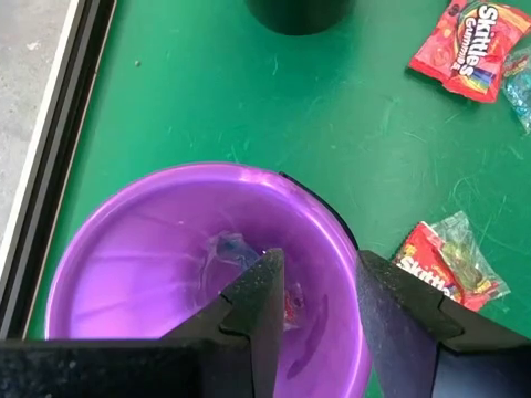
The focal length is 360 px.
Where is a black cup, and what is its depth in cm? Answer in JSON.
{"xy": [283, 18], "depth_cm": 29.8}
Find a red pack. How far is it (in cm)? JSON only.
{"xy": [480, 28], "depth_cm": 30.3}
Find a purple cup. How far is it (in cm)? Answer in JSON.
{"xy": [128, 291], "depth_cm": 23.5}
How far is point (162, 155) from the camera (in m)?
0.325
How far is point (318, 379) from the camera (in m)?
0.209
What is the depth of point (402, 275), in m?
0.086
